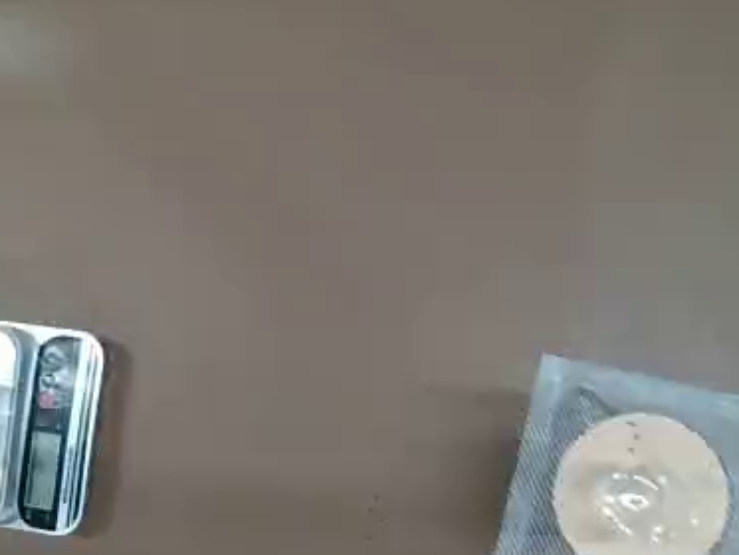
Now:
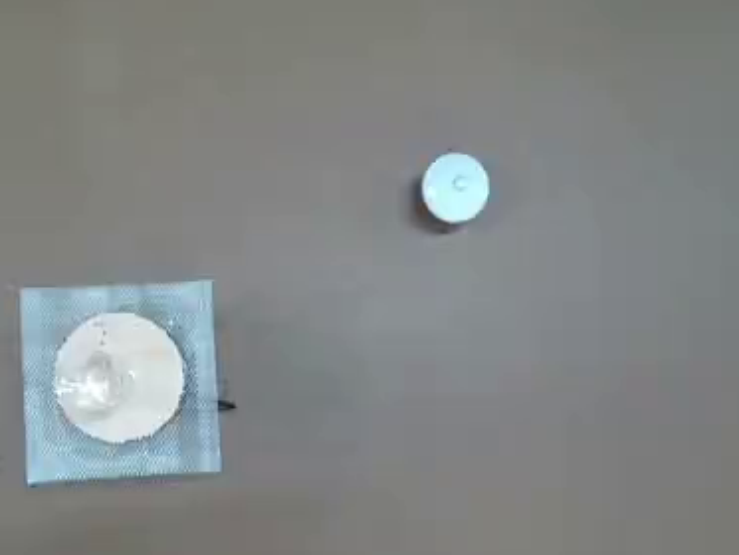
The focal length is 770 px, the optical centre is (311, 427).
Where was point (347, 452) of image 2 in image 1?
out of view
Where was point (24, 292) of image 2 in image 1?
[545, 359]
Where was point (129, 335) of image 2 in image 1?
[669, 449]
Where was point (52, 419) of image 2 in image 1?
[539, 523]
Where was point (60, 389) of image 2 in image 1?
[560, 490]
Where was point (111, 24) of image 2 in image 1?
[658, 58]
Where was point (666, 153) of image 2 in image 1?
out of view
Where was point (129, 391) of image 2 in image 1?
[650, 517]
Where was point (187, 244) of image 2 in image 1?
[680, 334]
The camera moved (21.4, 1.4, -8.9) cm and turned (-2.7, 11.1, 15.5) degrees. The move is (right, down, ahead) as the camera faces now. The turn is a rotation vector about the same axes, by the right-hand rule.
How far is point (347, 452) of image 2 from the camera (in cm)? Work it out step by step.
Match in image 1: out of view, so can't triangulate
Depth by eye ~ 62.7 cm
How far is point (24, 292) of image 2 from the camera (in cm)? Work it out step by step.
Match in image 1: (545, 359)
Lens distortion: small
Without the rotation = (545, 359) rotated by (2.7, -11.1, -15.5) degrees = (362, 287)
Parallax in x = 362 - 24 = 338 px
Pixels from centre = 362 - 311 = 51 px
Depth = (focal length * move right - pixels from centre * move ahead) / parallax = (770 * 21.4 - 51 * (-8.9)) / 338 = (16478 - (-453.9)) / 338 = 16931.9 / 338 = 50.1 cm
